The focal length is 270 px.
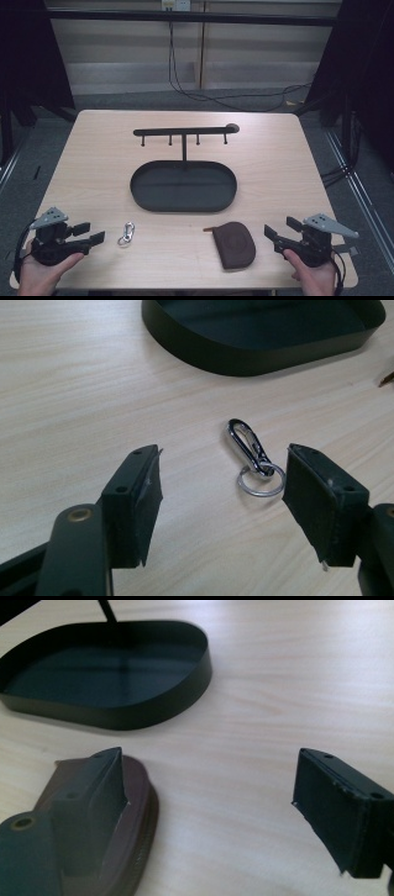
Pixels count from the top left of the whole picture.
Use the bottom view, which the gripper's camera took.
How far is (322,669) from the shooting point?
25.1 centimetres

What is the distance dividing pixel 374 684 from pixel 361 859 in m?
0.20

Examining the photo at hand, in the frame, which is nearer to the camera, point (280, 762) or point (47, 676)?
point (280, 762)

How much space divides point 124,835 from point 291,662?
223 millimetres

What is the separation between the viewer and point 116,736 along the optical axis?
0.809ft

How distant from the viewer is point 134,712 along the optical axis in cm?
23.0

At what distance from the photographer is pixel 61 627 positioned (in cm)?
37.6

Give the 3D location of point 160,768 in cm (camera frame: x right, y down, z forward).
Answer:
(-2.9, 1.6, 21.3)

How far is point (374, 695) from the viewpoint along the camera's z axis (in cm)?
21.9

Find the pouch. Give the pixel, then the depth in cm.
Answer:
[137, 803], 16.4 cm

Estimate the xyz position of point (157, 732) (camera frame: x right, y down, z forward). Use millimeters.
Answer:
(-36, -14, 240)

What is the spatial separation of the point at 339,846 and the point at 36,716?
1.036 ft

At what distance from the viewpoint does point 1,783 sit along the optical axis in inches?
9.22

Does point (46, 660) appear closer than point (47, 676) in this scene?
No

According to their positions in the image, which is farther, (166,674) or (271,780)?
(166,674)

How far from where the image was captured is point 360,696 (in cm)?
22.1

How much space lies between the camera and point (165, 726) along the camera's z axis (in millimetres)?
242

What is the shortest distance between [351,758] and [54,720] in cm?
27.8
